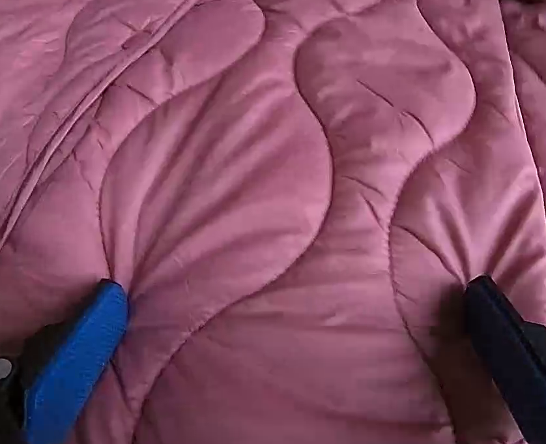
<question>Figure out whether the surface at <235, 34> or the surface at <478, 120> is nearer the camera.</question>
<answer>surface at <478, 120></answer>
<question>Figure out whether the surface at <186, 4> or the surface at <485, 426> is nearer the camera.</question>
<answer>surface at <485, 426></answer>
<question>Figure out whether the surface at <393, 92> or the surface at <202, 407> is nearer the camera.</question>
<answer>surface at <202, 407></answer>
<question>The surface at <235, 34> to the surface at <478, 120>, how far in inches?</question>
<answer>4.4</answer>
